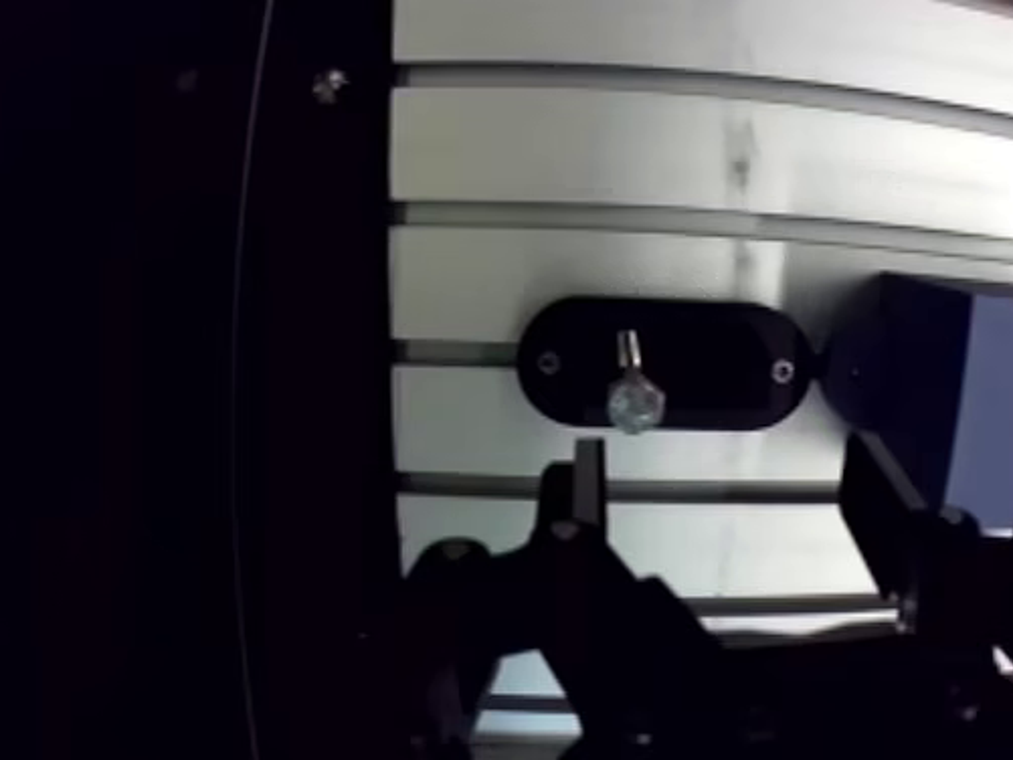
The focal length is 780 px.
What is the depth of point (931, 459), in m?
0.227
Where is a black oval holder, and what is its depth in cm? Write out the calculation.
Pixel: (726, 354)
Edge pixels: (516, 358), (815, 369)
Size in the image = √((815 − 516)² + (369 − 358)²) = 299 px
Physical size ≈ 10.6 cm
Distance = focal length × physical size / size in the image = 780 × 10.6 / 299 = 27.7 cm
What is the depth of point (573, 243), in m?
0.267
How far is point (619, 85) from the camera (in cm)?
26.0
